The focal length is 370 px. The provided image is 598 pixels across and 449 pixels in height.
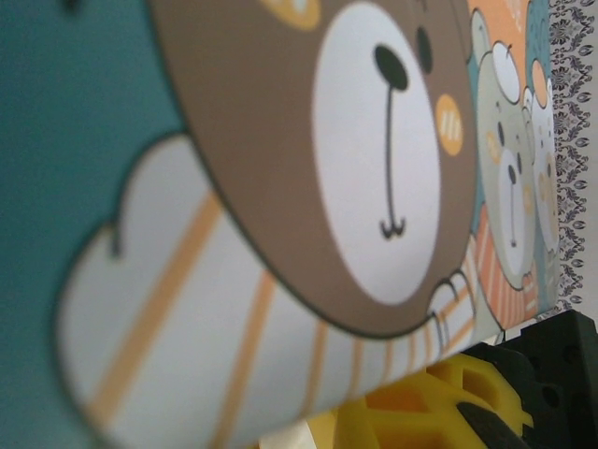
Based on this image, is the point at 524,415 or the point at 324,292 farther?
the point at 524,415

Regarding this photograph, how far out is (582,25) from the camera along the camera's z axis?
1.560 ft

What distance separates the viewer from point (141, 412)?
0.037 m

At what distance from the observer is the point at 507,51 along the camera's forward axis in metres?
0.099

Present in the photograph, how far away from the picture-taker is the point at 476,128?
0.278 feet

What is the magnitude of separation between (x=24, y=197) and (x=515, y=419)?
5.00 inches

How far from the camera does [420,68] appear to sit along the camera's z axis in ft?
0.224

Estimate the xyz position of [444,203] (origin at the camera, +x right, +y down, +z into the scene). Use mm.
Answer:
(31, -5, 75)

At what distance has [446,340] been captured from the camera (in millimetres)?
70

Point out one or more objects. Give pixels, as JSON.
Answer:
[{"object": "tin", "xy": [280, 187]}]

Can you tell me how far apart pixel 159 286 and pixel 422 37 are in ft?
0.211

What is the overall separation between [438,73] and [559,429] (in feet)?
0.360

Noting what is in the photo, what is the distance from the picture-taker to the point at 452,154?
0.253 ft

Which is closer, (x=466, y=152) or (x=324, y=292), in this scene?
(x=324, y=292)

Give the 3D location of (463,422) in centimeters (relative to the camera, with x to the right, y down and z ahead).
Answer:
(2.7, 3.1, 5.8)

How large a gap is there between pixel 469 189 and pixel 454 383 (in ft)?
0.206

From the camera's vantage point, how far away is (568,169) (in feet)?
1.708
